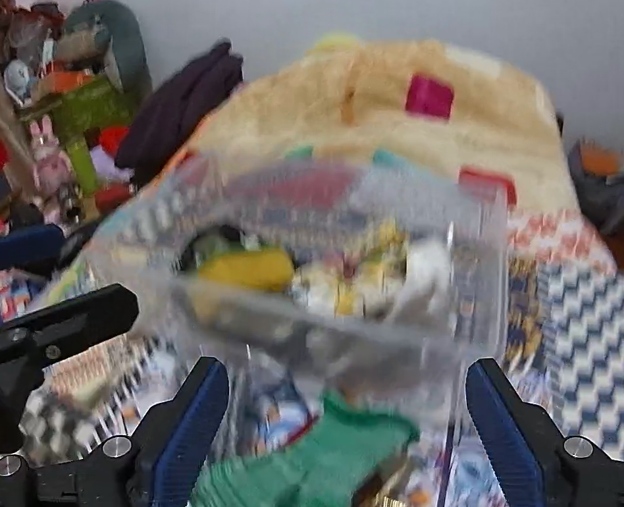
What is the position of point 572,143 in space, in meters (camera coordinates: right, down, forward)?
(1.066, -0.468, 1.388)

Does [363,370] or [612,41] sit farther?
[612,41]

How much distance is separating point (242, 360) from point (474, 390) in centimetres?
18.5

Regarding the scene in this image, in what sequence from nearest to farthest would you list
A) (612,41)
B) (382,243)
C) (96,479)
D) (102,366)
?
(96,479)
(382,243)
(102,366)
(612,41)

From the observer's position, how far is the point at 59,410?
0.236m

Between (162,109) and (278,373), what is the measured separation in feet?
2.690

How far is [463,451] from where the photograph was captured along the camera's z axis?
0.199 metres

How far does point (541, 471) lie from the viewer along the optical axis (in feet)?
0.206

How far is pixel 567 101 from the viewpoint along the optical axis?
129.4 centimetres

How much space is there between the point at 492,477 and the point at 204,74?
1.017 metres

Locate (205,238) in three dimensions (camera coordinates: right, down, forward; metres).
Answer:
(-0.080, -0.012, 0.301)

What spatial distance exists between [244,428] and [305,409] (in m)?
0.039

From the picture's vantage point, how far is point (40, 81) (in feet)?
4.357

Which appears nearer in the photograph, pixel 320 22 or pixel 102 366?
pixel 102 366

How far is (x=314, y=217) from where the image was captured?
0.384 meters

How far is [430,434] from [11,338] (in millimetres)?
211

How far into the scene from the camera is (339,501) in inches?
5.70

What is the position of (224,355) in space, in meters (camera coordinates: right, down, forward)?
(-0.060, 0.068, 0.266)

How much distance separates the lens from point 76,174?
104.6 centimetres

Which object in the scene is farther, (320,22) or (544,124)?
(320,22)

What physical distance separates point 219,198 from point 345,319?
235mm

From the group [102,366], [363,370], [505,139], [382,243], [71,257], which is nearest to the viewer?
[363,370]

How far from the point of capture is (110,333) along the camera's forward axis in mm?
134
